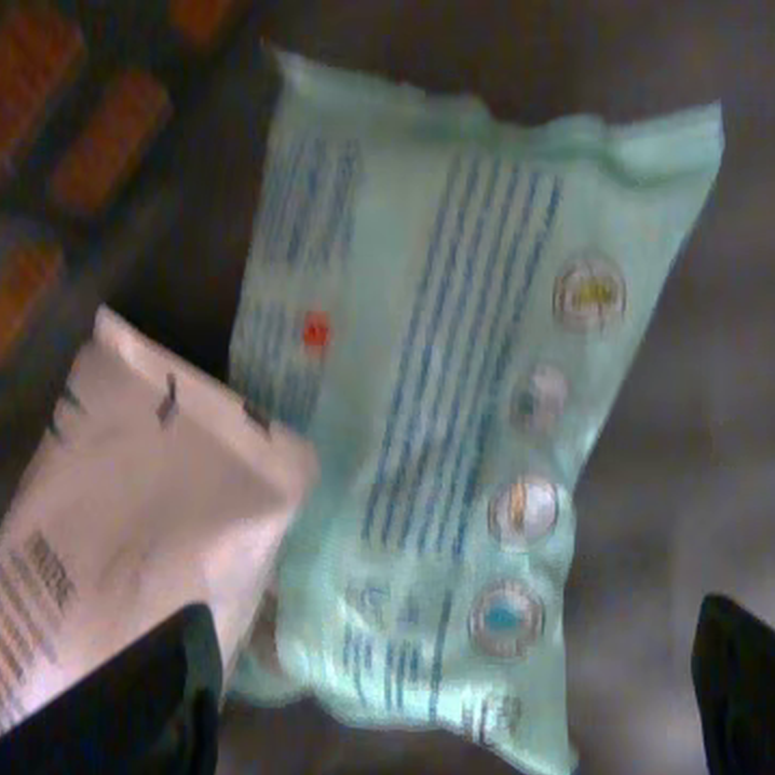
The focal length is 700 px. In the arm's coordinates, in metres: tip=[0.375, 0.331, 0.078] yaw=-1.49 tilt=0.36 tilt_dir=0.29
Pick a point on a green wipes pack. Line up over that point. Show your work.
Green wipes pack: pixel (467, 238)
Spot straight below the gripper: (466, 580)
Gap right in the picture: about 0.000 m
Gap up in the picture: about 0.056 m
Picture right, in the arm's axes = (cos(yaw), sin(yaw)) = (cos(-1.49), sin(-1.49)) = (0.081, -0.997)
Picture up, in the arm's axes = (-sin(yaw), cos(yaw)) = (0.997, 0.081)
Move = gap right * picture right + gap up * picture up = 0.000 * (0.081, -0.997) + 0.056 * (0.997, 0.081) = (0.056, 0.005) m
Target = tip + move = (0.375, 0.331) + (0.056, 0.005) = (0.431, 0.336) m
Distance to move = sqrt(0.056^2 + 0.005^2) = 0.056 m
Lined up before moving (within 0.02 m)? 0.056 >= 0.02, so no
